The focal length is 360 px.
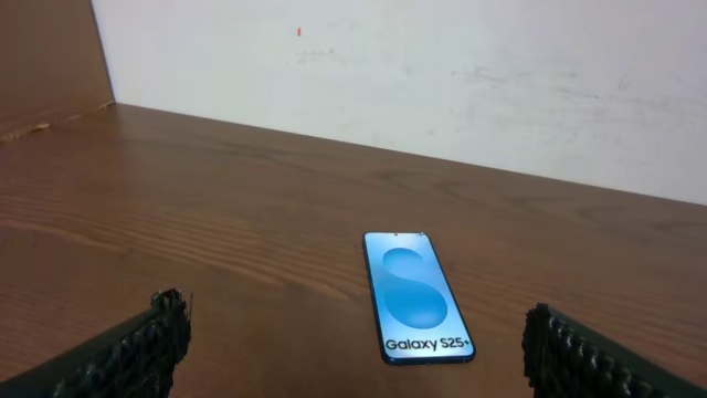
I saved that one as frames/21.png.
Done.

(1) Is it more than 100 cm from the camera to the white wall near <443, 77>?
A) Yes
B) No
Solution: B) No
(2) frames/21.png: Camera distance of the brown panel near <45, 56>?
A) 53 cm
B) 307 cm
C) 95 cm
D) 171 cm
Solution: A) 53 cm
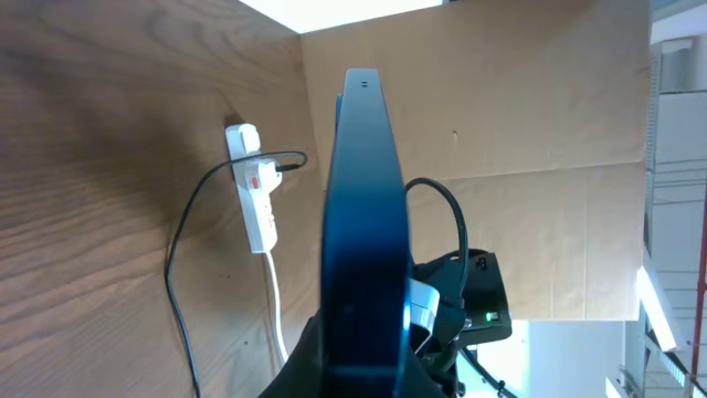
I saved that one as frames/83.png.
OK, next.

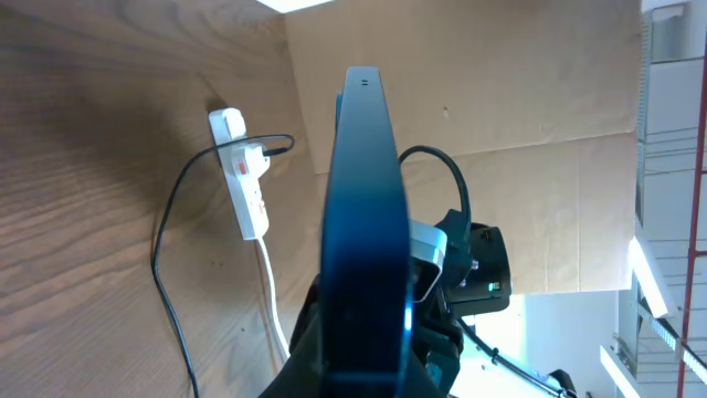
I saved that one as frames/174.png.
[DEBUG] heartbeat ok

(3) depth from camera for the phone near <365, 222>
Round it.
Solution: 6 cm
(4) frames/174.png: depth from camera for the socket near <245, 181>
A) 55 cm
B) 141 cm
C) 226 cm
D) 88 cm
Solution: A) 55 cm
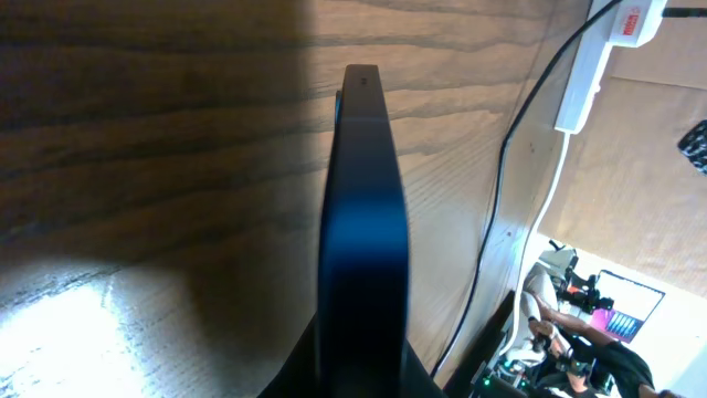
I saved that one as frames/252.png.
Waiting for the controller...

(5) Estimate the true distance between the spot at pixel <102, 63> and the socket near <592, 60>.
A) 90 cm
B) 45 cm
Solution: B) 45 cm
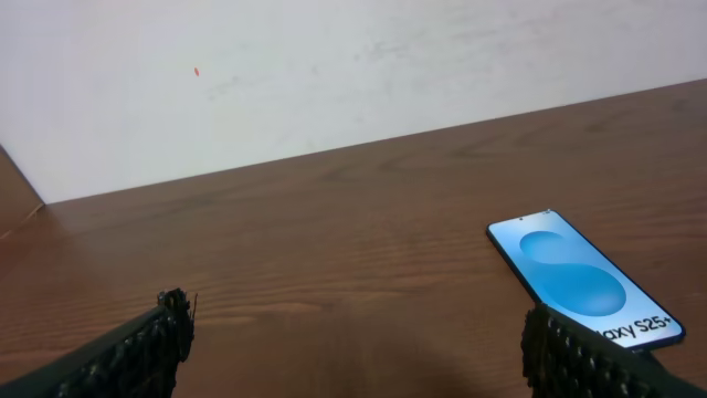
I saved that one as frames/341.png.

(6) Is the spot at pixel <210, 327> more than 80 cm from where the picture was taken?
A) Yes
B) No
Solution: B) No
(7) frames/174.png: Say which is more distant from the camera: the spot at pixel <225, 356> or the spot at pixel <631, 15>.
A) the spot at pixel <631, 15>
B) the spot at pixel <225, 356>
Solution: A) the spot at pixel <631, 15>
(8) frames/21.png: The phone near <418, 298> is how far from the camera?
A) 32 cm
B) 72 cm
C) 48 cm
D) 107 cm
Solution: A) 32 cm
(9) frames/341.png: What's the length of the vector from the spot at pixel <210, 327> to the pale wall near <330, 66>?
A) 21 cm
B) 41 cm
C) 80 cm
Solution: B) 41 cm
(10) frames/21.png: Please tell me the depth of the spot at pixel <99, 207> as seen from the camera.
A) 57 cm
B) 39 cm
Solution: B) 39 cm
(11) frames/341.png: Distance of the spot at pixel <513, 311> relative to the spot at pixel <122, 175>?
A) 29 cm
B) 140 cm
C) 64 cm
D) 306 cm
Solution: C) 64 cm
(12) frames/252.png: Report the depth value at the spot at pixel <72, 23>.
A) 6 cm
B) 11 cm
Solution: A) 6 cm
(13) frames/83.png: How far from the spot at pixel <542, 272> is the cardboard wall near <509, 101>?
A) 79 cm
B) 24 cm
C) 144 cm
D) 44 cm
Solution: D) 44 cm
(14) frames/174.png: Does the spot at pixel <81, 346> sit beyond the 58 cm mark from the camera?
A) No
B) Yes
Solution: A) No
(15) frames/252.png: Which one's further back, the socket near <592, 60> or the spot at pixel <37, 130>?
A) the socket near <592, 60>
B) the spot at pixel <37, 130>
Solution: A) the socket near <592, 60>
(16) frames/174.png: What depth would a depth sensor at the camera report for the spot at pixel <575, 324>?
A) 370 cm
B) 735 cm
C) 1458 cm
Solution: A) 370 cm
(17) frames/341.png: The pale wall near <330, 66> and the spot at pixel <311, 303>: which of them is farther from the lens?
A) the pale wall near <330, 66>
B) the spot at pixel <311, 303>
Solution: A) the pale wall near <330, 66>
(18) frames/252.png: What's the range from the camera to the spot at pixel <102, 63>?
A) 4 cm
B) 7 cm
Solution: B) 7 cm
